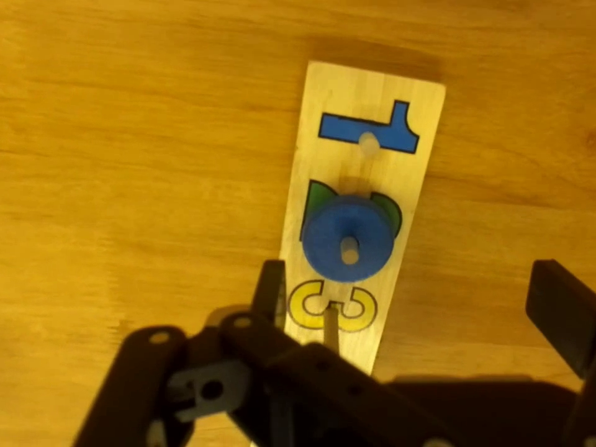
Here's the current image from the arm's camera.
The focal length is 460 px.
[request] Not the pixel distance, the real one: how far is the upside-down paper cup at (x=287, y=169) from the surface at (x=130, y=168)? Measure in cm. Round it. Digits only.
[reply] not found
